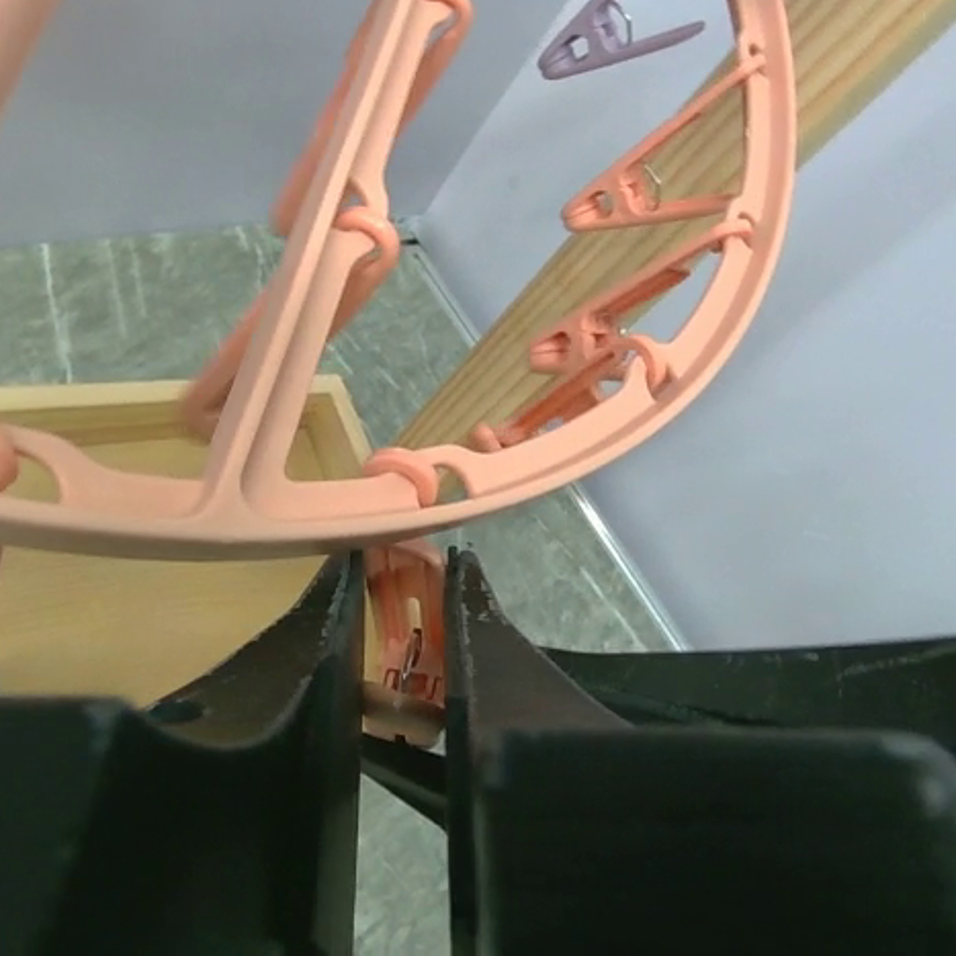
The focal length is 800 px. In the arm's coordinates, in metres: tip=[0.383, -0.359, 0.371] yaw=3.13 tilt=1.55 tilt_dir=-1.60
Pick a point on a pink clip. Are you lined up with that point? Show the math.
Pink clip: at (404, 633)
Spot straight below the gripper: (413, 564)
Gap right in the image ≈ 0.001 m
Gap up in the image ≈ -0.011 m
Image right, in the arm's axes = (cos(yaw), sin(yaw)) = (cos(3.13), sin(3.13)) = (-1.000, 0.012)
Image up, in the arm's axes = (-sin(yaw), cos(yaw)) = (-0.012, -1.000)
Move = gap right · image right + gap up · image up = 0.001 · (-1.000, 0.012) + (-0.011) · (-0.012, -1.000) = (-0.001, 0.011) m
New position = tip + move = (0.383, -0.359) + (-0.001, 0.011) = (0.382, -0.348) m
Distance to move = √((-0.001)² + 0.011²) = 0.011 m
Lined up (within 0.02 m)? 0.011 < 0.02, so yes
